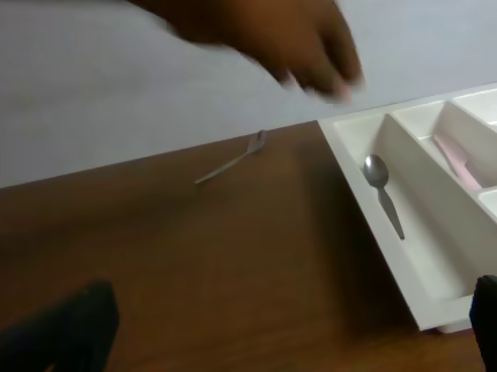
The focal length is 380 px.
Input: Do I correct left or right to get aligned with the metal spoon at 373,170?
Output: Right.
Input: What is the distance between the camera and the metal spoon at 373,170 in millimeters? A rough figure will do.
Output: 471 mm.
